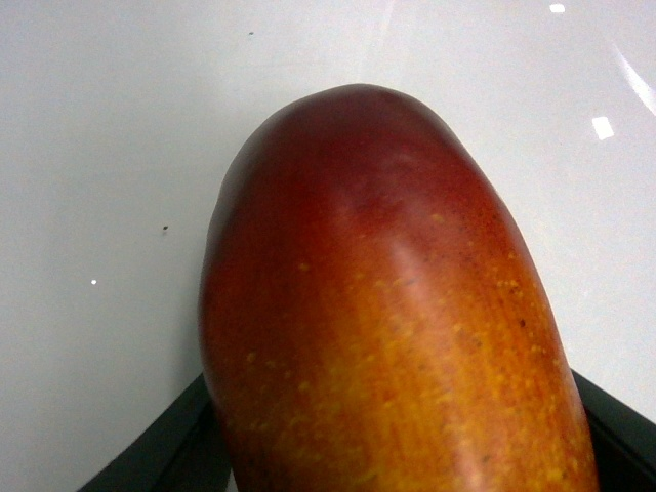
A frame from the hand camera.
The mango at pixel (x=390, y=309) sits 4.4 centimeters from the gripper's fingertips.
